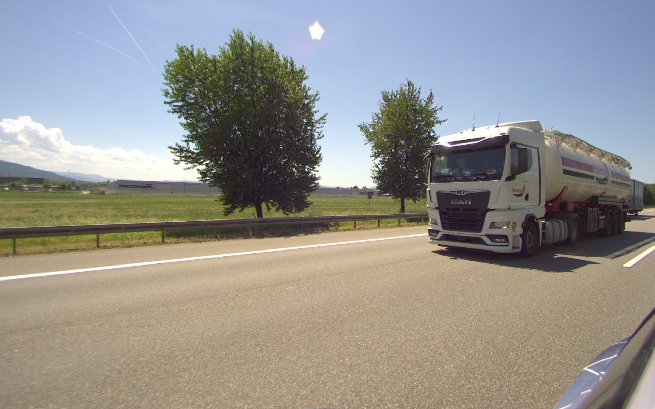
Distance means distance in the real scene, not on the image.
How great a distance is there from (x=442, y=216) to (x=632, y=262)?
175 inches

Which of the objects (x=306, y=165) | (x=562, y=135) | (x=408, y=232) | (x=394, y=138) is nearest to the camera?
(x=562, y=135)

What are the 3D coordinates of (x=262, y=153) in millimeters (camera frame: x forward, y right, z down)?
(19027, -3405, -2568)

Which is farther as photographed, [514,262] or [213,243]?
[213,243]

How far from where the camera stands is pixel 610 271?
7.07m

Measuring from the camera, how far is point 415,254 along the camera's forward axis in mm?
9391

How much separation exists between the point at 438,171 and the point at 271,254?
5.56 meters

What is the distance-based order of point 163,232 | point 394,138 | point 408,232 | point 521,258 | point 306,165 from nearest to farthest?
point 521,258
point 163,232
point 408,232
point 306,165
point 394,138

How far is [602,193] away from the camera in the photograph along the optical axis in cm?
1456

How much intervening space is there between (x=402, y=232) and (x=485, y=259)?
6937mm

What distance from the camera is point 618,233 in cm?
1541

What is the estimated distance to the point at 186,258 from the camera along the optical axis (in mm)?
8889

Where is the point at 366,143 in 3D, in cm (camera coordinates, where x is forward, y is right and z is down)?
(3237, 413, -529)

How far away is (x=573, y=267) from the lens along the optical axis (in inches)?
301

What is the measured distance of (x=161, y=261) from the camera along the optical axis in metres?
7.99

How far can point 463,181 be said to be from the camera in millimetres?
9553

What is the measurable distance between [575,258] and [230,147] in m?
15.4

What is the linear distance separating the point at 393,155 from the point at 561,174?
18481 millimetres

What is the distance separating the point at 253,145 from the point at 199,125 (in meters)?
3.03

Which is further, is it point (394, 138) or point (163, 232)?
point (394, 138)

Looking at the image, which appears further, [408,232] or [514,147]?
[408,232]

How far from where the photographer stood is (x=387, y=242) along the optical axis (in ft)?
38.6

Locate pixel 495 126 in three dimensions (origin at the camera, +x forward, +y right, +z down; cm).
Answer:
(928, 473, -195)
